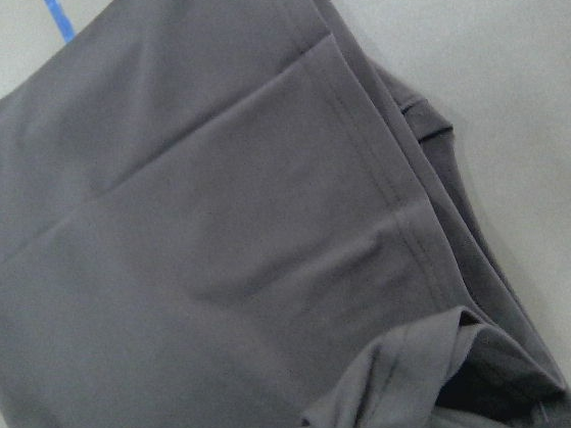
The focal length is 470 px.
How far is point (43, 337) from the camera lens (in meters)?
0.332

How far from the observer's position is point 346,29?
0.254m

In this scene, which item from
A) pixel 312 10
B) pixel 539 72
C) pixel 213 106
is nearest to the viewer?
pixel 539 72

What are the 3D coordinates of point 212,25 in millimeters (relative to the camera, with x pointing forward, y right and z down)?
(280, -43, -113)

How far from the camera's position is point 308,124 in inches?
10.35

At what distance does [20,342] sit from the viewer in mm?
340

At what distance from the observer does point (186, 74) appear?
286 millimetres

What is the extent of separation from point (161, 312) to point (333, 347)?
10.8 centimetres

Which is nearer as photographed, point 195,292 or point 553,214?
point 553,214

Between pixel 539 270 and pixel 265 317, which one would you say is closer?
pixel 539 270

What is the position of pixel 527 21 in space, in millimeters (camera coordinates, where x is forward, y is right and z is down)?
(227, 119, -94)

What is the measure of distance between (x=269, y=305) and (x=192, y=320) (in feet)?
0.162

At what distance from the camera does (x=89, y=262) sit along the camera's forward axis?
31.4 centimetres

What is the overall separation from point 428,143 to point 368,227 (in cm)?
5.4

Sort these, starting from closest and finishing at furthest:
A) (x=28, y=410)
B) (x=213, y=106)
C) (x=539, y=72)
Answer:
(x=539, y=72)
(x=213, y=106)
(x=28, y=410)

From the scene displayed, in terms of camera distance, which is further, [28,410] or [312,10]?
[28,410]

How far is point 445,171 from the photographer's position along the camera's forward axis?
242 mm

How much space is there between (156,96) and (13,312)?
0.625 ft

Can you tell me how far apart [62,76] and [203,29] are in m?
0.110

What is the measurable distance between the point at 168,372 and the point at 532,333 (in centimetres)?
20.5

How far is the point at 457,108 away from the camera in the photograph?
240mm

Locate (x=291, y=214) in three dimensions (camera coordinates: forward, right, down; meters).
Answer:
(0.267, 0.003, 0.000)

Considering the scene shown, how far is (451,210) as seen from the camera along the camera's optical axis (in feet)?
0.780
